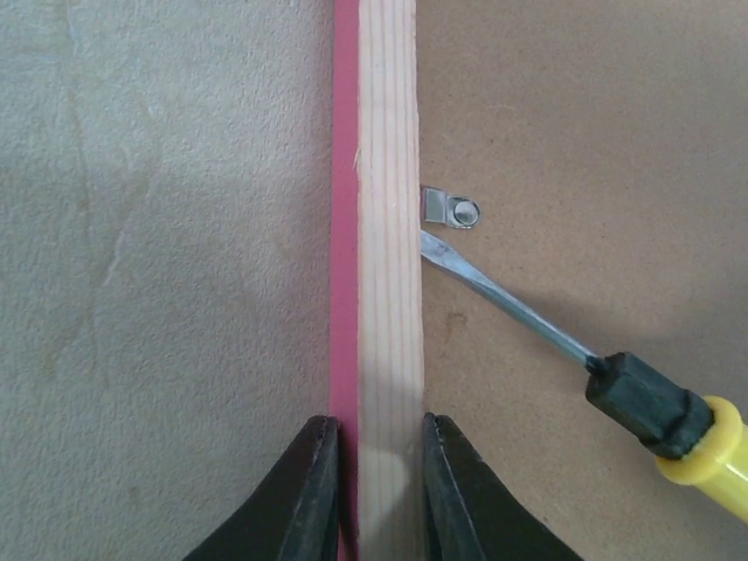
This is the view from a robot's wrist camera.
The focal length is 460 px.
**If this photo were printed on clear film and viewed from the front, would the yellow-handled screwdriver @ (694, 433) be on the left or right of the small metal clip @ (448, 209)?**
right

**Tearing strips off a print of this image starting at its bottom, which of the yellow-handled screwdriver @ (694, 433) or the small metal clip @ (448, 209) is torn away first?**
the yellow-handled screwdriver

**Going to the small metal clip @ (448, 209) after the yellow-handled screwdriver @ (694, 433), would the gripper head right or left?**
left

**Which of the yellow-handled screwdriver @ (694, 433) or the small metal clip @ (448, 209) sits with a smaller gap to the image's upper border?**
the small metal clip

